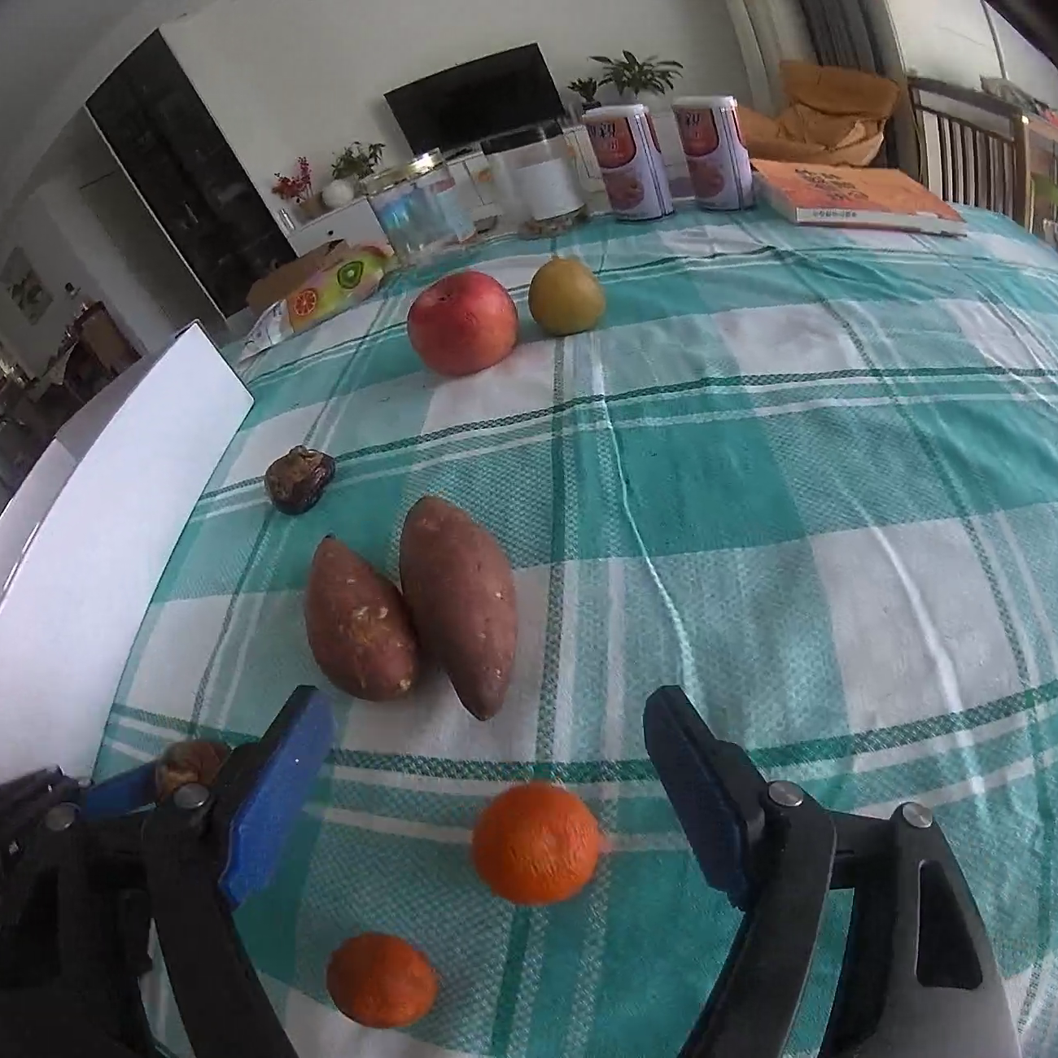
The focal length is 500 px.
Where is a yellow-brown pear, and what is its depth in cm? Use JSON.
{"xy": [566, 294], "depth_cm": 26.5}
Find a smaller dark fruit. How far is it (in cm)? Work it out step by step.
Pixel: (301, 481)
Opposite edges: (276, 509), (315, 450)
Size in pixels = √((315 − 276)² + (509 − 450)²) = 71 px
Real size ≈ 4.0 cm
Distance from the camera = focal length × real size ÷ size in pixels = 500 × 4.0 ÷ 71 = 28.2 cm
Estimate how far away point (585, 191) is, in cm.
39.8
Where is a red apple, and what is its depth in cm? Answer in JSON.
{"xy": [464, 322], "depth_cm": 26.1}
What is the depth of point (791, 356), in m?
0.212
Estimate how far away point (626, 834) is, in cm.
12.5
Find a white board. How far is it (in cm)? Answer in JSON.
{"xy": [96, 521], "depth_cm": 25.2}
